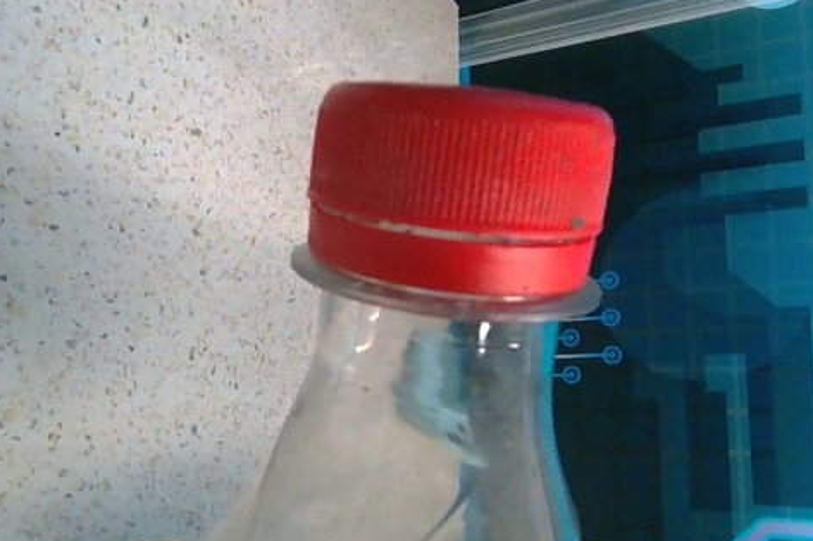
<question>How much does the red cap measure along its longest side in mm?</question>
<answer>around 30mm</answer>
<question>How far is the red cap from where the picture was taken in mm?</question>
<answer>around 62mm</answer>
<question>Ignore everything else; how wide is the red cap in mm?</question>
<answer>around 19mm</answer>
